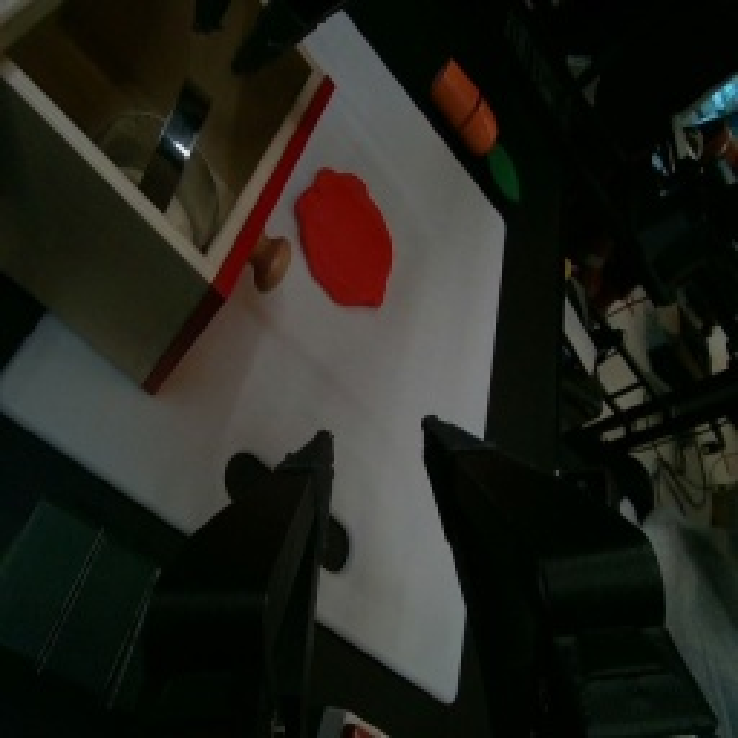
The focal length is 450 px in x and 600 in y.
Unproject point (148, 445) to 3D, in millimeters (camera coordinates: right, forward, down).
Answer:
(-107, 218, 28)

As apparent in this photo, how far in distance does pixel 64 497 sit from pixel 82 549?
1.65 inches

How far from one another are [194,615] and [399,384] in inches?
10.52

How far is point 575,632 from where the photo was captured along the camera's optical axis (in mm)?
71

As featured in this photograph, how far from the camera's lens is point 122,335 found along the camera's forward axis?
197 millimetres

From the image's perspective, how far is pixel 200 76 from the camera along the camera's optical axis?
24.5 centimetres

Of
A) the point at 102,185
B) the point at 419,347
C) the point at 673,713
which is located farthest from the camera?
the point at 419,347

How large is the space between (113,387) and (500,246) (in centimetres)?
39.0

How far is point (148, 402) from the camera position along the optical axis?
22.4cm

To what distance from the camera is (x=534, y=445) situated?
1.378 ft

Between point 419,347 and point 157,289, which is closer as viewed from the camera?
point 157,289

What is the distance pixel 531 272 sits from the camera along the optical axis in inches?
20.25

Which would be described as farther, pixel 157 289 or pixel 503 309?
pixel 503 309

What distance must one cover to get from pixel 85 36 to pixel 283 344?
0.553 feet

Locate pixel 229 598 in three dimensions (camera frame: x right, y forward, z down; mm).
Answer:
(-22, 71, 27)

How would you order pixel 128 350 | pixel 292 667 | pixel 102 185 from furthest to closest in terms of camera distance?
pixel 128 350 → pixel 102 185 → pixel 292 667

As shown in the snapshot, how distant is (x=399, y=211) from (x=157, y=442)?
0.823ft

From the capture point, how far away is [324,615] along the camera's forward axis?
24.8cm

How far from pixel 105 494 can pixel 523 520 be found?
19.1 cm

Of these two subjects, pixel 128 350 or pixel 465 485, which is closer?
pixel 465 485

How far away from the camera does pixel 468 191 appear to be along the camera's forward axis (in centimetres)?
47.6

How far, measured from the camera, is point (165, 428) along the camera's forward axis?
22.5 cm

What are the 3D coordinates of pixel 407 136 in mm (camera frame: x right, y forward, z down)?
(38, 435, -169)
